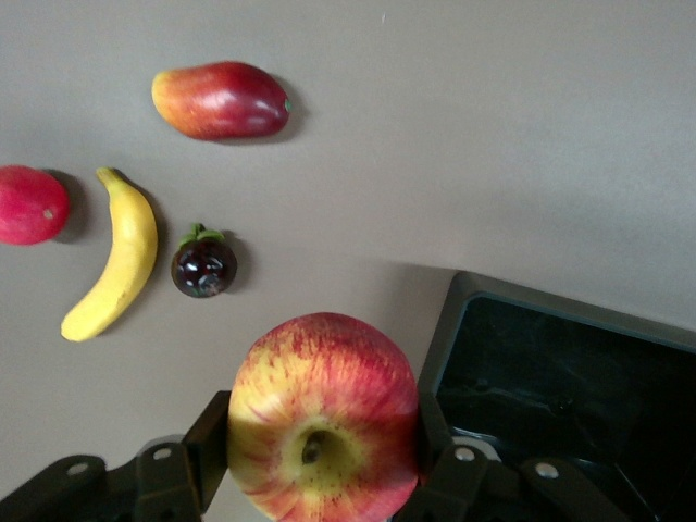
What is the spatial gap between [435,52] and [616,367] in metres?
0.35

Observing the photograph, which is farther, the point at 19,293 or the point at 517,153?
the point at 19,293

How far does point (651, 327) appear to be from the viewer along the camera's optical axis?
0.36 metres

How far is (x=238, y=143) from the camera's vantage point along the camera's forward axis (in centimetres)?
40.4

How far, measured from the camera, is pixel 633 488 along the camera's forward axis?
1.495 ft

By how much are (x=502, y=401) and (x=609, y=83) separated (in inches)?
12.57

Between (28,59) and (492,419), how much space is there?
1.937 ft

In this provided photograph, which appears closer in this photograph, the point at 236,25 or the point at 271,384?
the point at 271,384

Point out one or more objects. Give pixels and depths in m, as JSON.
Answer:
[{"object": "apple", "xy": [323, 419], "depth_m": 0.130}]

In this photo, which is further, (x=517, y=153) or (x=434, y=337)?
(x=434, y=337)

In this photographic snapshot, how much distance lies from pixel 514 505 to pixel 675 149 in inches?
15.63

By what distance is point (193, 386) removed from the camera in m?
0.48

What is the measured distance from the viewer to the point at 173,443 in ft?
0.38

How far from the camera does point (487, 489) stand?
0.339ft

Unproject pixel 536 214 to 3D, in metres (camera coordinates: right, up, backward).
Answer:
(0.174, 0.048, -0.394)

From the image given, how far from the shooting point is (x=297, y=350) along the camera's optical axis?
13.6cm

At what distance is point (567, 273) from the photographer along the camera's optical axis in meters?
0.41

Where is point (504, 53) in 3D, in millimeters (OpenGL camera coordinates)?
(132, 184, -363)
